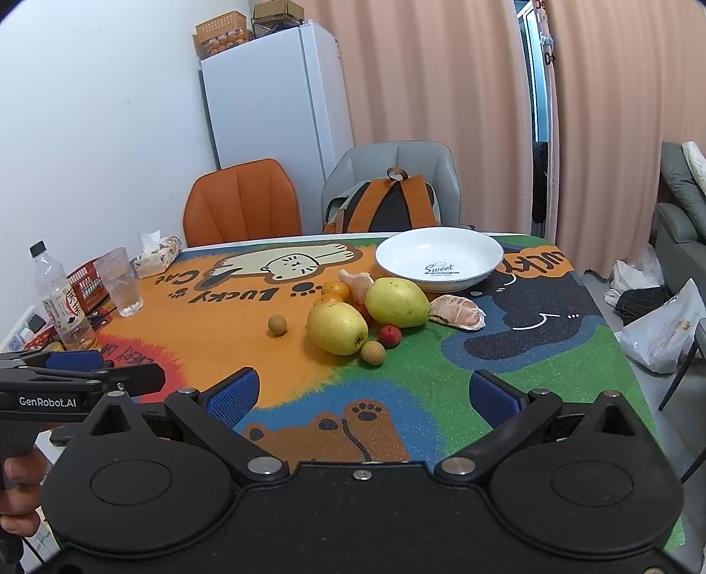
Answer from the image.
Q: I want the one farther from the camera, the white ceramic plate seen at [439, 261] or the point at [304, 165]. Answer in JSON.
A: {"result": "point at [304, 165]"}
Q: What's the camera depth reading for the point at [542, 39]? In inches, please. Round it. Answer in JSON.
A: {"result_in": 43}
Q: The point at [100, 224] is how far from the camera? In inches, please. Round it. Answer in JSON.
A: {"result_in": 30}
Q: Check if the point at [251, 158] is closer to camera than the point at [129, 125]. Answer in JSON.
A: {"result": false}
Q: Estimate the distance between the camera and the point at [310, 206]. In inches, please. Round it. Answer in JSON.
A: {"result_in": 53}
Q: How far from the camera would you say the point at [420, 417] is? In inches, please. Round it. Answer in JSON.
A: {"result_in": 12}
